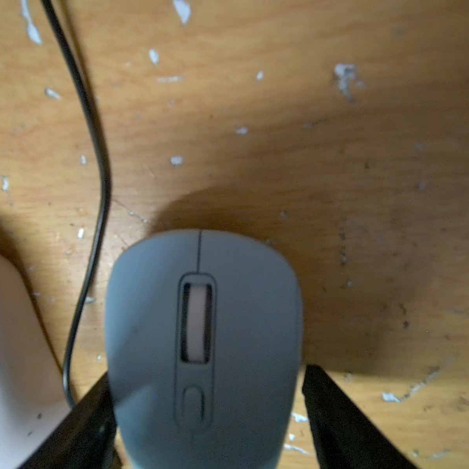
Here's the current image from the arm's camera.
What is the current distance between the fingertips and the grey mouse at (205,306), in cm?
4.2 centimetres.

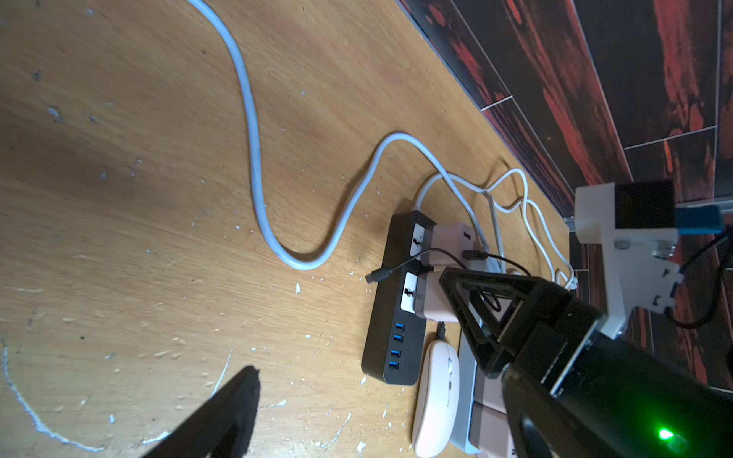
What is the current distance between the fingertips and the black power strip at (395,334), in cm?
15.3 centimetres.

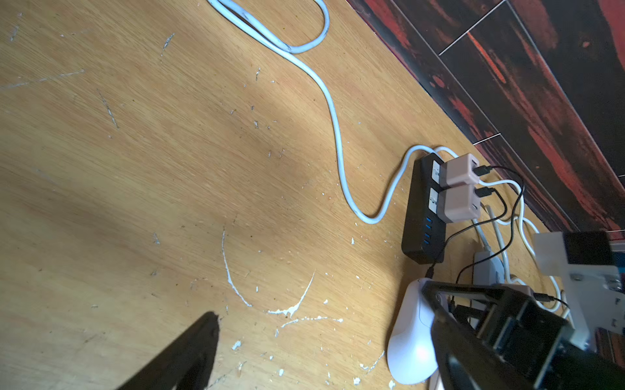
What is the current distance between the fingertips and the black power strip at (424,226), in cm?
23.8 centimetres.

